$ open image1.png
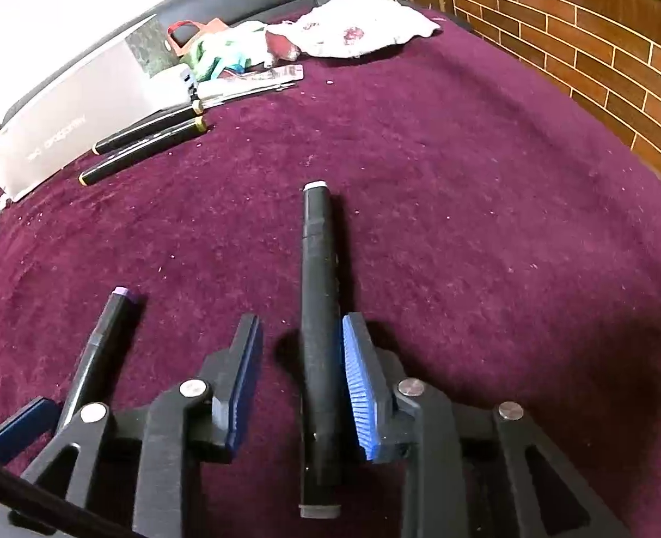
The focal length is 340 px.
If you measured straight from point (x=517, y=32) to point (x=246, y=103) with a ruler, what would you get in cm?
82.1 centimetres
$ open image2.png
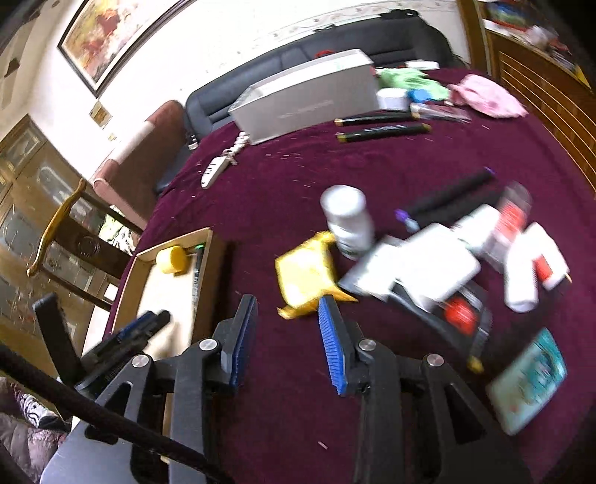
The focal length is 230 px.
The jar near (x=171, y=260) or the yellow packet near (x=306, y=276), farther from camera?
The jar
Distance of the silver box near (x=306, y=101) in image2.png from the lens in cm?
35.6 centimetres
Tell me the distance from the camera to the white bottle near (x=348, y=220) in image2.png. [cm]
17.3 centimetres
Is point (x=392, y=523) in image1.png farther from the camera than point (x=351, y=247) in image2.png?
No
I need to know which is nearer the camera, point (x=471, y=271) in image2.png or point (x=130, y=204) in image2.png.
Point (x=471, y=271) in image2.png
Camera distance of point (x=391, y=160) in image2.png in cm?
27.3 centimetres
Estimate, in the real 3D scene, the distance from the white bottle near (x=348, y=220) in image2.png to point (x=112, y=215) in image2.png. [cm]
95.8 centimetres
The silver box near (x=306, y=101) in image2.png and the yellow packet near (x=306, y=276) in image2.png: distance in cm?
32.5 centimetres
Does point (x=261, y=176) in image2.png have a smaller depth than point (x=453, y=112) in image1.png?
No
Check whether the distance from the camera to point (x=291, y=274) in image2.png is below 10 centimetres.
No
